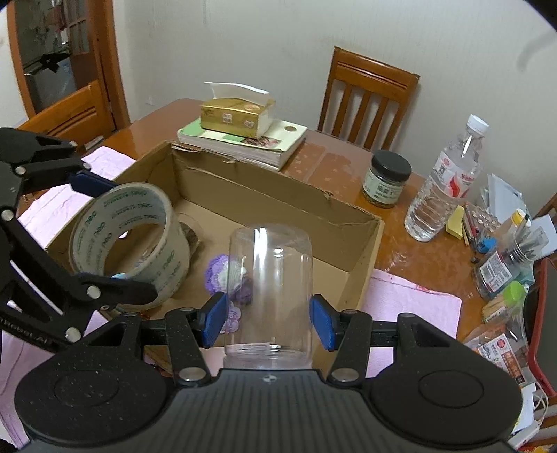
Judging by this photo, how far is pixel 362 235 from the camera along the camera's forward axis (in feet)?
0.896

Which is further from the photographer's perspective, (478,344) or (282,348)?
(478,344)

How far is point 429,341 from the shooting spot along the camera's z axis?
7.1cm

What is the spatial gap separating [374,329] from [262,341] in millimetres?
51

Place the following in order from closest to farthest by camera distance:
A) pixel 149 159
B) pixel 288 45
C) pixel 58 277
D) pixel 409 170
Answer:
pixel 58 277
pixel 149 159
pixel 409 170
pixel 288 45

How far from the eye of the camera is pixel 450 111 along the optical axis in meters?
0.814

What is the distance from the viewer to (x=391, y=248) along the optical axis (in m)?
0.368

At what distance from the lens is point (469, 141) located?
0.254 metres

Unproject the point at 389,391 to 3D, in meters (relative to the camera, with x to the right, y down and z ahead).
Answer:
(0.027, 0.034, 0.047)

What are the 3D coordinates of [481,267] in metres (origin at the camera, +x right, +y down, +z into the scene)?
(0.350, 0.046, 0.321)

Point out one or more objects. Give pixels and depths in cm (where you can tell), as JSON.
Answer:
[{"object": "clear plastic jar", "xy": [272, 279]}, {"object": "cardboard box", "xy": [265, 195], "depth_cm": 31.2}]

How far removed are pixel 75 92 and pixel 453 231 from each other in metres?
0.914

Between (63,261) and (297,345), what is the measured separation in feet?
0.862

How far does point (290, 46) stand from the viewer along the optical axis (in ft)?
3.213

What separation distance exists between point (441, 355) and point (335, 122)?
1.219 meters

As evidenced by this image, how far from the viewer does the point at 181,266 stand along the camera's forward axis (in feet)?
0.563

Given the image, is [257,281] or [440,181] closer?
[257,281]

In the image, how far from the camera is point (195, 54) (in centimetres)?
121.6
